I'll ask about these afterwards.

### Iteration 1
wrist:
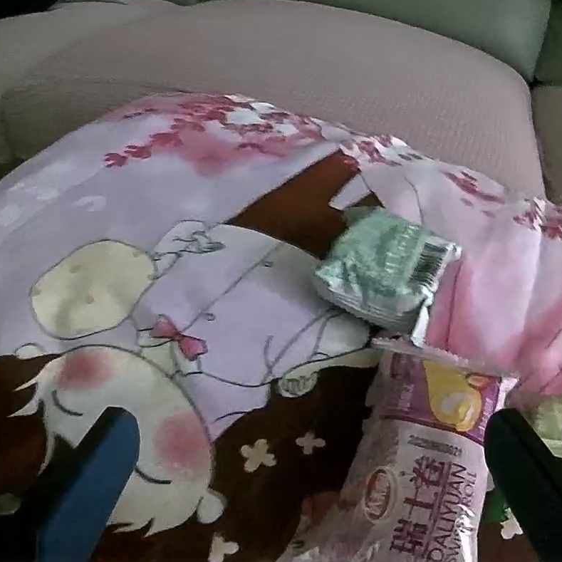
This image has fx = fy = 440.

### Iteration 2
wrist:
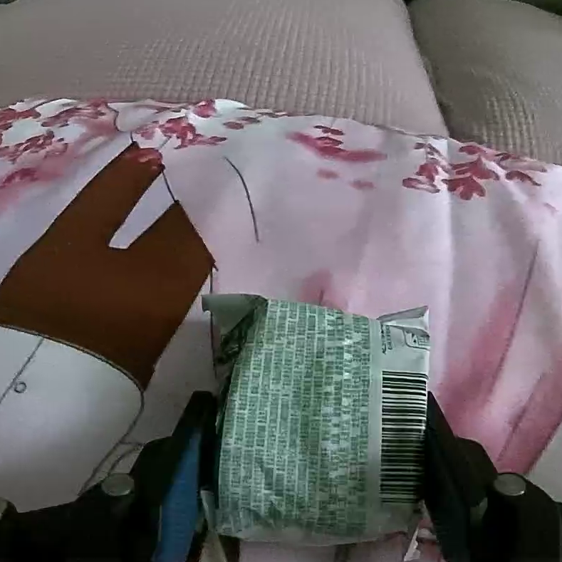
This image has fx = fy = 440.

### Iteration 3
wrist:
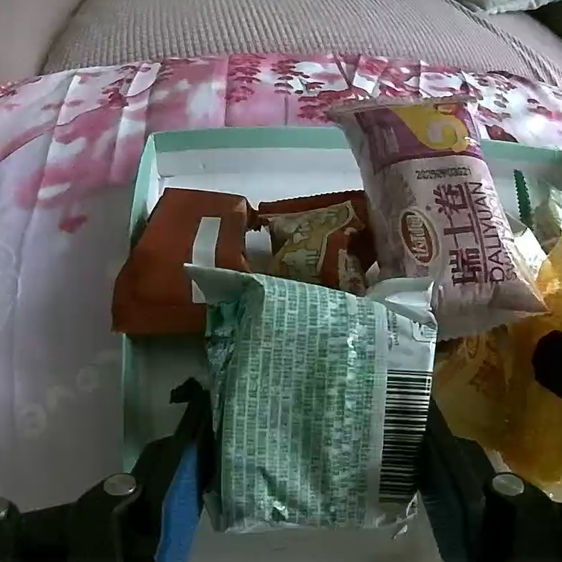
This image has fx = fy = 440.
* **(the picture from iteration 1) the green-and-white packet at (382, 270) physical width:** 5.1 centimeters
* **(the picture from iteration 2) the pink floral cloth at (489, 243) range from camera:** 18.1 centimeters
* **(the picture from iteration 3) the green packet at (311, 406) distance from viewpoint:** 9.5 centimeters
